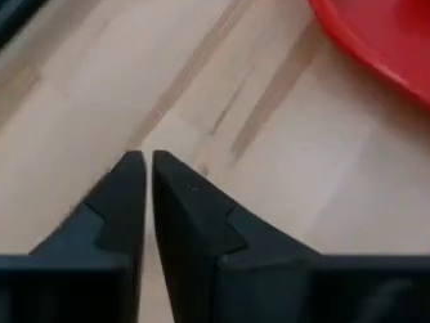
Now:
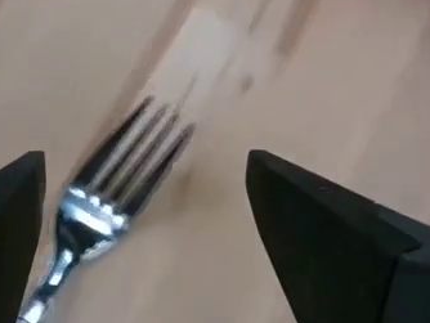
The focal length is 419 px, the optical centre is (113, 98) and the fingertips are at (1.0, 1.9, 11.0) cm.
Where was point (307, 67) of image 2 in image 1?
[255, 166]
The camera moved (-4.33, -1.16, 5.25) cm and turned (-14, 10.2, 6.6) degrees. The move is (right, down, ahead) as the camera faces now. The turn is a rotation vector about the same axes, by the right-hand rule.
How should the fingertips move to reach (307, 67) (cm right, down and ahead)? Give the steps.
Match in image 1: (255, 166)
Lens distortion: small
Corrected for the turn = (255, 166) rotated by (14, -10.2, -6.6) degrees = (176, 50)
Parallax in x = 176 - 307 = -131 px
Pixels from centre = 176 - 113 = 63 px
Depth = (focal length × move right - pixels from centre × move ahead) / parallax = (419 × (-4.33) - 63 × 5.25) / (-131) = (-1814.27 - 330.75) / (-131) = -2145.02 / (-131) = 16.4 cm
Right of the camera = (x - centre x) × depth / focal length = (307 - 113) × 16.4 / 419 = 7.6 cm
Down from the camera = (y - centre y) × depth / focal length = (67 - 98) × 16.4 / 419 = -1.2 cm
From the fingertips = (right, down, depth) - fingertips = (7.6, -1.2, 16.4) - (1.0, 1.9, 11.0) = (6.6, -3.1, 5.4) cm
Between the fingers? no
